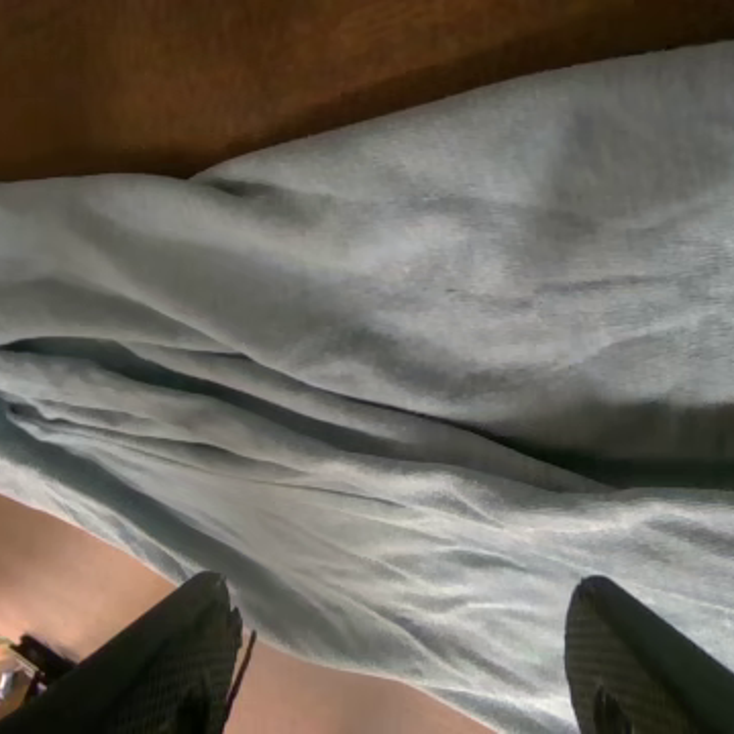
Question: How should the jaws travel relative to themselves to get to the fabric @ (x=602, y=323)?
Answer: right: 0.041 m, then up: 0.023 m, then forward: 0.054 m

